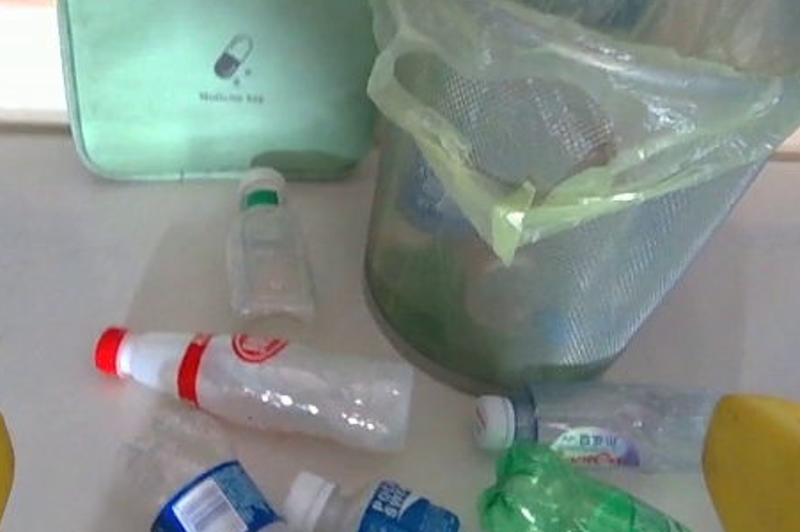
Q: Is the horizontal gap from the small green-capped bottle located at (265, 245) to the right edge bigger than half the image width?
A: Yes
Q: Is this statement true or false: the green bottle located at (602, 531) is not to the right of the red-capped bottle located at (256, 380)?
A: False
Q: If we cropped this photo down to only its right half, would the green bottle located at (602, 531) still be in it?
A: Yes
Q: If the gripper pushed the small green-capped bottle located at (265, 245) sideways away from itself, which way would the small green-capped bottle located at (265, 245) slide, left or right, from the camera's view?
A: Left
